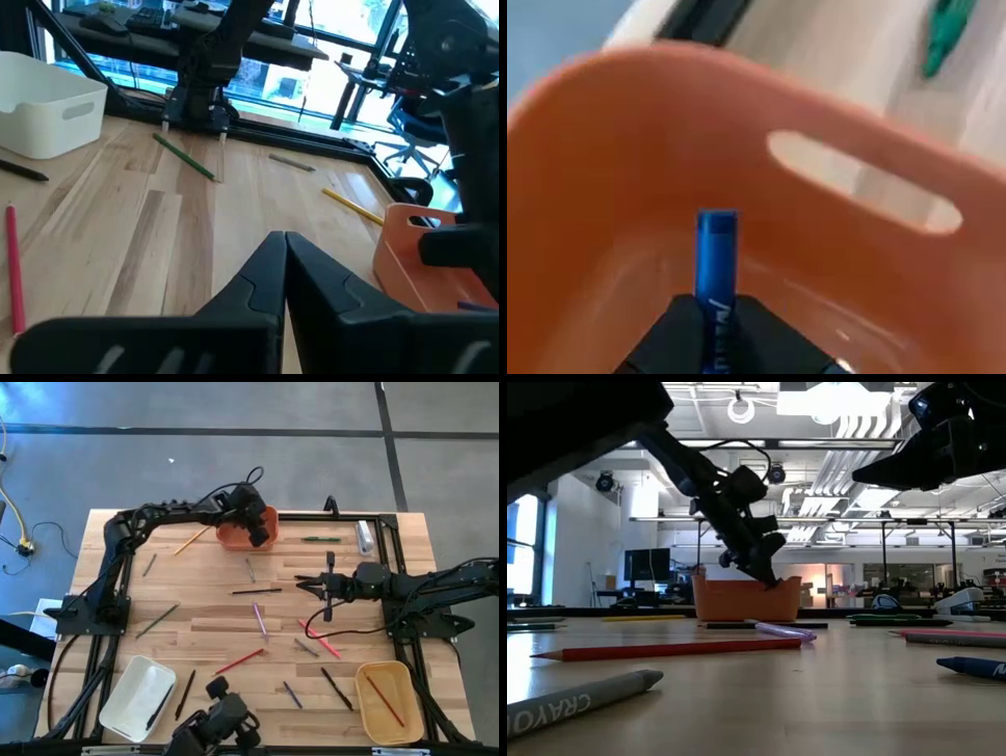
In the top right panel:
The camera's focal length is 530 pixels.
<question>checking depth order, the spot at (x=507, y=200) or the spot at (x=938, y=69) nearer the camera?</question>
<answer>The spot at (x=507, y=200).</answer>
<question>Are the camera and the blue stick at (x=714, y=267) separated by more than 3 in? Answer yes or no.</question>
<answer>Yes.</answer>
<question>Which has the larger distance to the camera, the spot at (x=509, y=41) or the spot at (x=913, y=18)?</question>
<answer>The spot at (x=509, y=41).</answer>
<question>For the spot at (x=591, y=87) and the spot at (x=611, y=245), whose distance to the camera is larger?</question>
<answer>The spot at (x=611, y=245).</answer>
